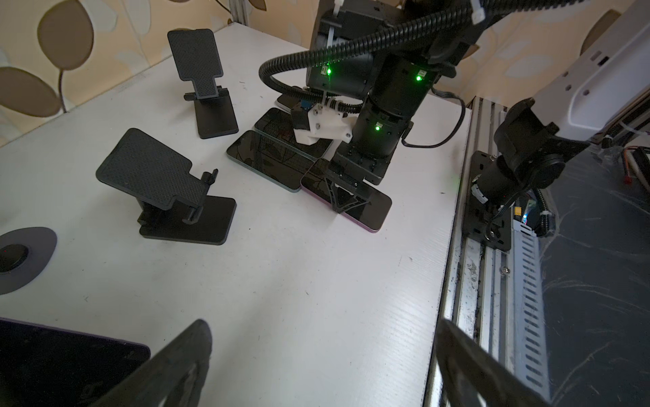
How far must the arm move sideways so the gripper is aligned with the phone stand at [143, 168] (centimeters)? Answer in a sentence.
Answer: The arm's lateral step to align the jaws with the phone stand at [143, 168] is 19.1 centimeters to the left.
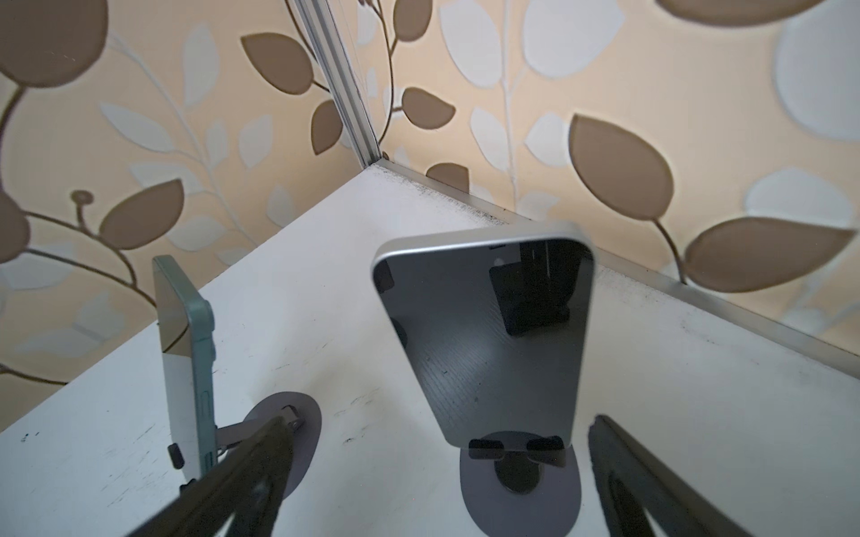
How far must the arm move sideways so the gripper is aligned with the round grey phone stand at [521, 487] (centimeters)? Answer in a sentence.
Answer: The arm's lateral step to align the jaws with the round grey phone stand at [521, 487] is 5.6 centimeters to the right.
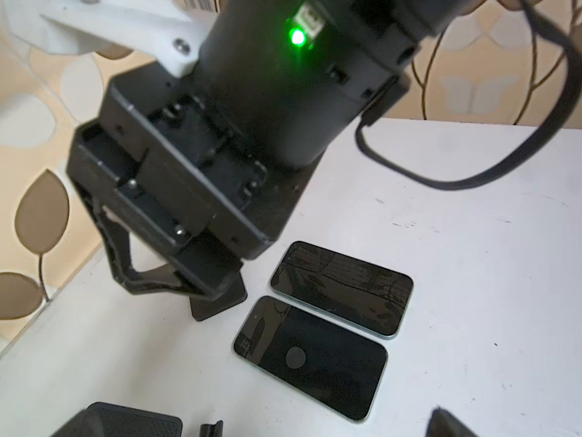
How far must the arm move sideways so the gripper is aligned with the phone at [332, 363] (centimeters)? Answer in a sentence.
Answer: The arm's lateral step to align the jaws with the phone at [332, 363] is 6.8 centimeters to the right.
